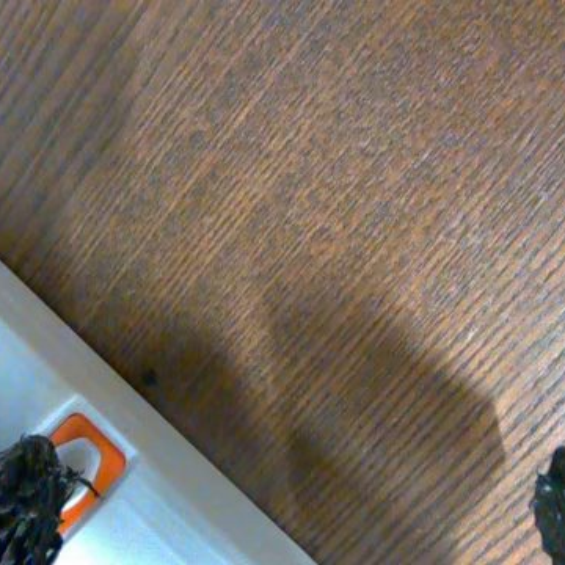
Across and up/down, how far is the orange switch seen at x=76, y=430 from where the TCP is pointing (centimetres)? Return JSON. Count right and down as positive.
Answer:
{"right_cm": -4.7, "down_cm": -0.1}
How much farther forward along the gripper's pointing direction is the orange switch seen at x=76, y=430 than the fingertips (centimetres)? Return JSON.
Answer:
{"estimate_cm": 0.9}
